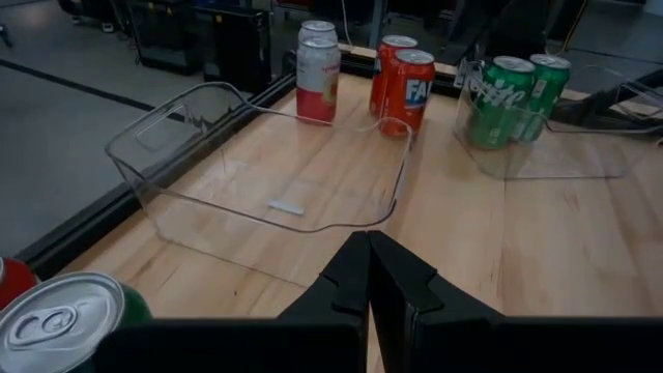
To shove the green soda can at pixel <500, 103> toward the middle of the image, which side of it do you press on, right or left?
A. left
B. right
B.
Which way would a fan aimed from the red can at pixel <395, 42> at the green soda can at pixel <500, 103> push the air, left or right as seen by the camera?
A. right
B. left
A.
